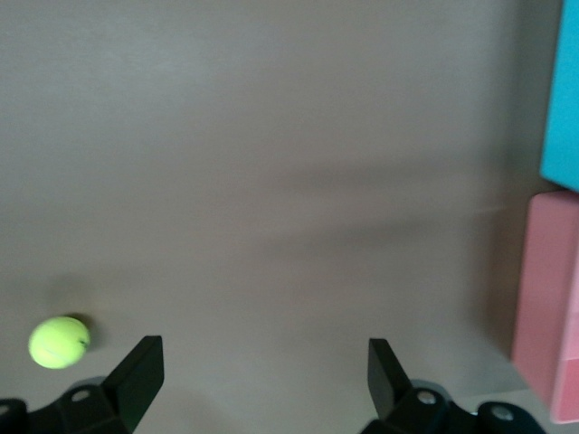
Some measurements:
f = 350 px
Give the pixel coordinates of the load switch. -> Not in the image
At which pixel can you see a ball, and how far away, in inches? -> (60, 343), 17.0 in
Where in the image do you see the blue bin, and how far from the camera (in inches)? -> (561, 99), 16.9 in
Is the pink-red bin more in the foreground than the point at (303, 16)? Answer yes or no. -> No
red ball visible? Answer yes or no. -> No
